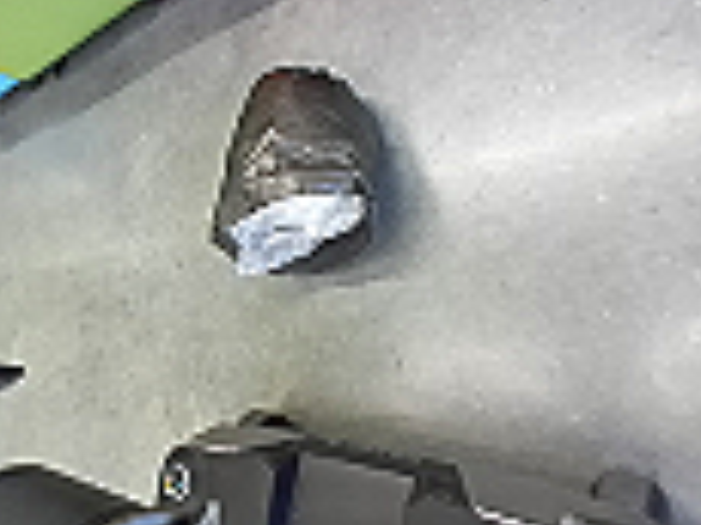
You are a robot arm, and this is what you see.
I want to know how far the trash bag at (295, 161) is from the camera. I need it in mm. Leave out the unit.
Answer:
827
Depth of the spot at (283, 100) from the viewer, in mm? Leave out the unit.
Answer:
880
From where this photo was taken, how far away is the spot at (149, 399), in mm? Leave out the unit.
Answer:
1265
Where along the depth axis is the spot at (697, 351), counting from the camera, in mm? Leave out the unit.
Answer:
723
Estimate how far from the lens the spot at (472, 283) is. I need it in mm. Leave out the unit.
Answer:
885
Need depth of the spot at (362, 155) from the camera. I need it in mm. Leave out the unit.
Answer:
864
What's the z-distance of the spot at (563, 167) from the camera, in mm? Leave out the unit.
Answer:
839
